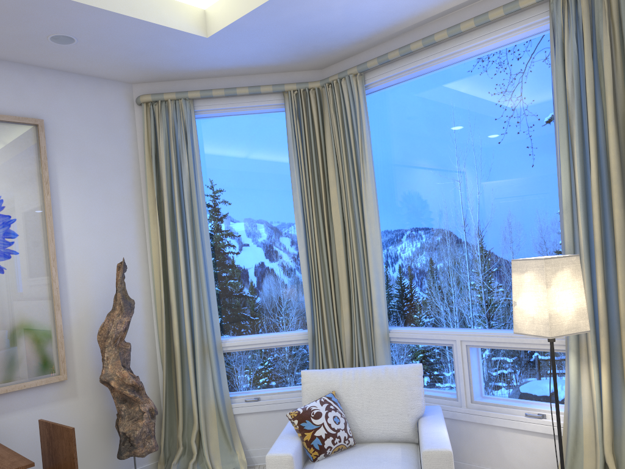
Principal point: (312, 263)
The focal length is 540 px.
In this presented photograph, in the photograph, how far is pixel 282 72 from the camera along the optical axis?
3.49 m

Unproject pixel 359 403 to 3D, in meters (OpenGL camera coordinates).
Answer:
(0.24, -0.70, -2.69)

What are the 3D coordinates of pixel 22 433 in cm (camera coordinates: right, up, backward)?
(-154, -91, -288)

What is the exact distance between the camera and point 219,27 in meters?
2.79

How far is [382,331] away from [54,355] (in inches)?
73.6

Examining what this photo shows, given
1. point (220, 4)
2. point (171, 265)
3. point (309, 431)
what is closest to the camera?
point (309, 431)

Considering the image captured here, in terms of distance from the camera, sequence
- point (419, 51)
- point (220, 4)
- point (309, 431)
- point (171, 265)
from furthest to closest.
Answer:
1. point (171, 265)
2. point (419, 51)
3. point (220, 4)
4. point (309, 431)

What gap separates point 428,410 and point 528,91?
1.67 m

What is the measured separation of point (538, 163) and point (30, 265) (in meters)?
2.71

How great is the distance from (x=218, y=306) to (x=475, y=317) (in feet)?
5.32

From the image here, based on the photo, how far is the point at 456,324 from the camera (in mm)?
3022

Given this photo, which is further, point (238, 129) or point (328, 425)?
point (238, 129)

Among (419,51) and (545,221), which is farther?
(419,51)

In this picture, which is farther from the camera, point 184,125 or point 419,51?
point 184,125

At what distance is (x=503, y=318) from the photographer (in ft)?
9.28

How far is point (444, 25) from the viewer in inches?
113

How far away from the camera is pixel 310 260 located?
3.46 meters

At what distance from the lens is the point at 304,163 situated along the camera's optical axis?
11.4 ft

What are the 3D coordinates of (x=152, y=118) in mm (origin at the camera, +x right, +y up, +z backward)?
(-1000, 910, -3386)

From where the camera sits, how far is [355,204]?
332cm

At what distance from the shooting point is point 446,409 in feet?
9.84

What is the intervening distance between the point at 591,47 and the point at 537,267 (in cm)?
99

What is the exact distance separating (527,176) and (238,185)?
178 cm
